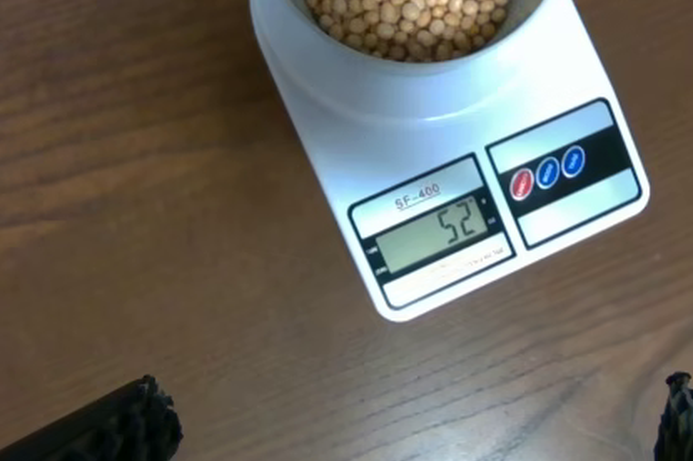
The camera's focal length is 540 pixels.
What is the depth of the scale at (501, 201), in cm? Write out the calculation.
Actual size ≈ 15.1 cm
Opposite edges: (299, 135), (590, 42)
Apparent size = sqrt((590 - 299)^2 + (135 - 42)^2) = 305 px
Depth = focal length * actual size / apparent size = 540 * 15.1 / 305 = 26.7 cm
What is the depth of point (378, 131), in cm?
25.6
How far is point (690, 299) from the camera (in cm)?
29.0
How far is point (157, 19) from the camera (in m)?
0.275
